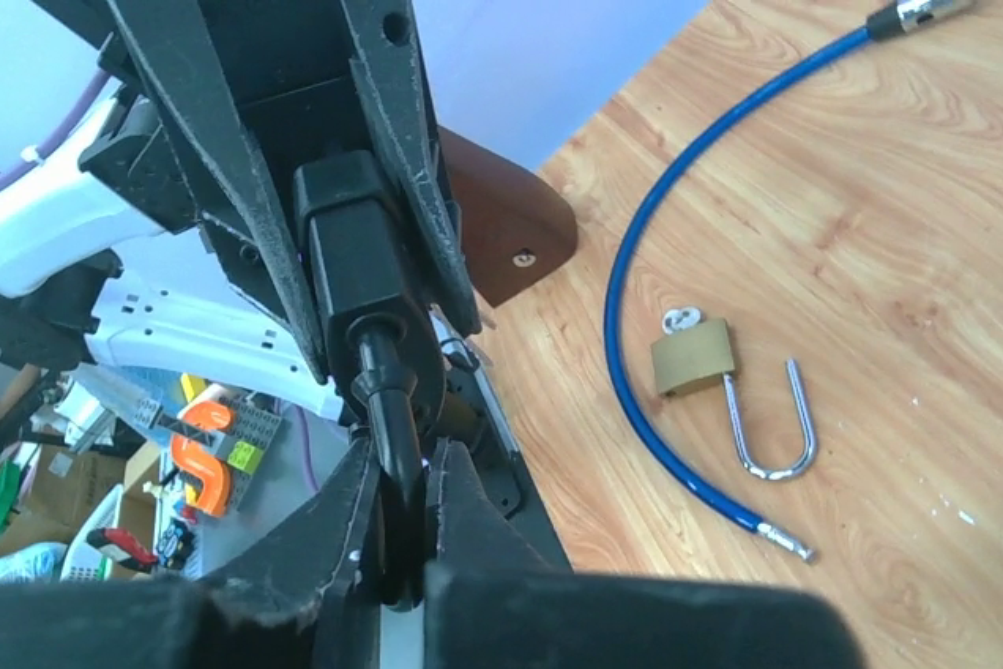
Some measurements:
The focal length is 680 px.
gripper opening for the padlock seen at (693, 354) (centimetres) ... 5.3
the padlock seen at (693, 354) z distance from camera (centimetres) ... 48.0
